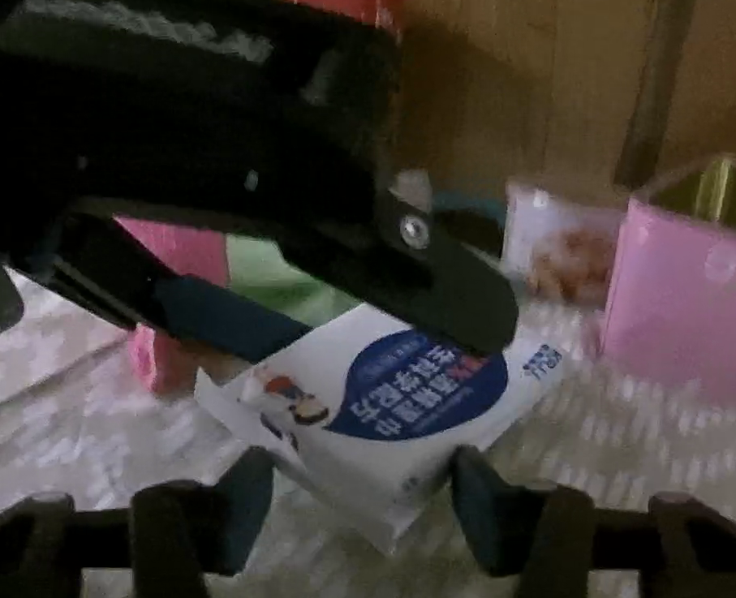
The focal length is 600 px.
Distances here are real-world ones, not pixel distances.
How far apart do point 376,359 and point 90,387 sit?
113 mm

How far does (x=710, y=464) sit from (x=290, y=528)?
0.469 ft

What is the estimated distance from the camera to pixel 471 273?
0.109 metres

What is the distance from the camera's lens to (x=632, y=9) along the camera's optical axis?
46.2cm

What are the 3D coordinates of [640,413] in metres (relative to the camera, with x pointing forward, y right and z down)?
(0.207, 0.102, 0.042)

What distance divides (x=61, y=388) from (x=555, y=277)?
0.233 metres

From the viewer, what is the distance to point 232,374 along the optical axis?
21.8 cm

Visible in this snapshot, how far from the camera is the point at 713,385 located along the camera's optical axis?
0.213 metres

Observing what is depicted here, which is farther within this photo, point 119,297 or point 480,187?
point 480,187

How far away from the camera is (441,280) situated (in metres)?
0.105

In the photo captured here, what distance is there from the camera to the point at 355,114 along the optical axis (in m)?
0.068

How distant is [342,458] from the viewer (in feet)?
0.479

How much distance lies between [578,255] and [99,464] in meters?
0.234

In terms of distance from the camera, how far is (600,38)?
485mm

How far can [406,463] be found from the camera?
0.144 metres

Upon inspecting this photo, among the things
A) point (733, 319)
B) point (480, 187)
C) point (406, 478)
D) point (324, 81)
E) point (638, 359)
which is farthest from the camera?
point (480, 187)

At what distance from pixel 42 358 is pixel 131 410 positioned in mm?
60

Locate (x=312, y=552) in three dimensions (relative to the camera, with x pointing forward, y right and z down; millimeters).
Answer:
(146, -14, 66)

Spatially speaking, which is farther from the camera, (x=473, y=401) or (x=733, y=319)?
(x=733, y=319)

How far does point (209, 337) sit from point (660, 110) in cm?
46.4

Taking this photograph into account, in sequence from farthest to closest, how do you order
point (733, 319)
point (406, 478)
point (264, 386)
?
point (733, 319), point (264, 386), point (406, 478)

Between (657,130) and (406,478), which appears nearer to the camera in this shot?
(406,478)

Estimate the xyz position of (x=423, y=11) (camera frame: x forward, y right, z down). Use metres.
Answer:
(0.543, 0.055, -0.281)
